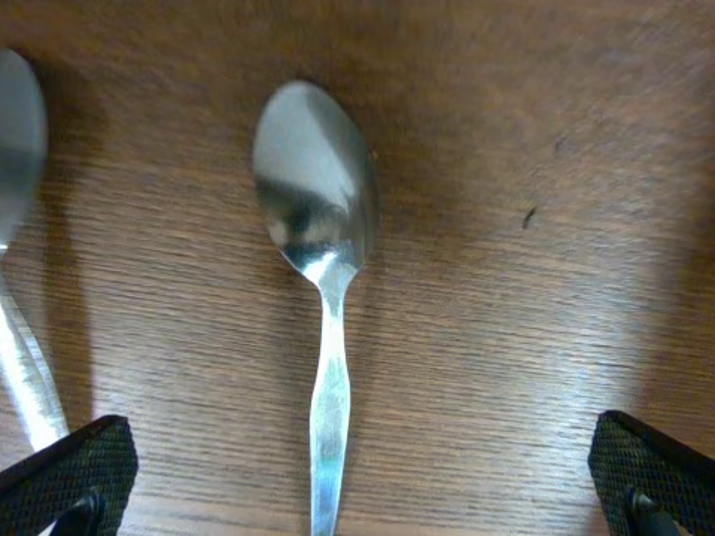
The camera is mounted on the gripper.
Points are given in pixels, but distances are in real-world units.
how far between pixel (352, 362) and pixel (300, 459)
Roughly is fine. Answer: ~4 cm
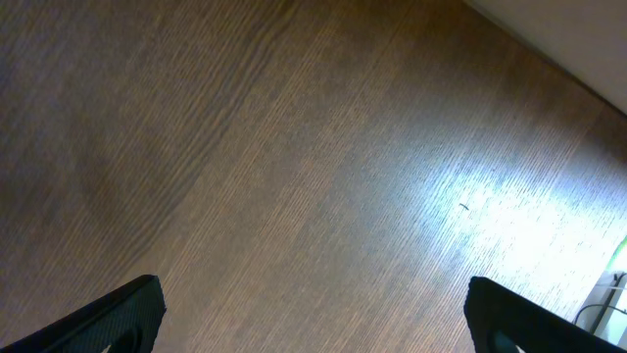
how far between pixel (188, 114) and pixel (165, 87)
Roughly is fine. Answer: ~3 cm
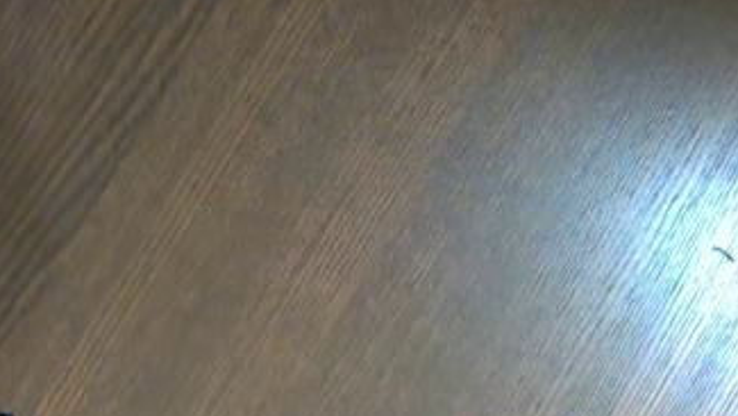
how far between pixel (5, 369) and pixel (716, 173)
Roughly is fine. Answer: ~28 cm
